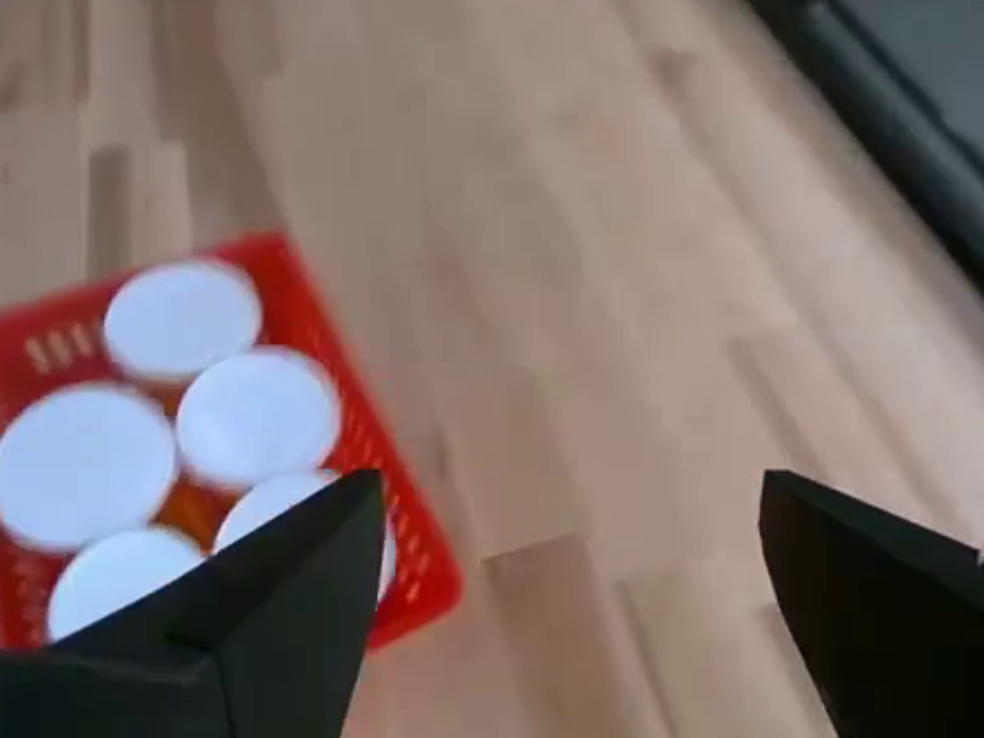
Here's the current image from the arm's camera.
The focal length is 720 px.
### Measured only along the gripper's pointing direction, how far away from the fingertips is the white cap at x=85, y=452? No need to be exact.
About 8 cm.

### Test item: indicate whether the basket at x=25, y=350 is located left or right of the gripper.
Left, I think.

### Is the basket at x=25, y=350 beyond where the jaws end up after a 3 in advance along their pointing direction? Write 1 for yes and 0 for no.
1

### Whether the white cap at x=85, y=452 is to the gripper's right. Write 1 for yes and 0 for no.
0

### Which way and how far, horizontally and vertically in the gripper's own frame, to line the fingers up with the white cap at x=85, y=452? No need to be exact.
It's 13 cm left and 3 cm down in the gripper's frame.

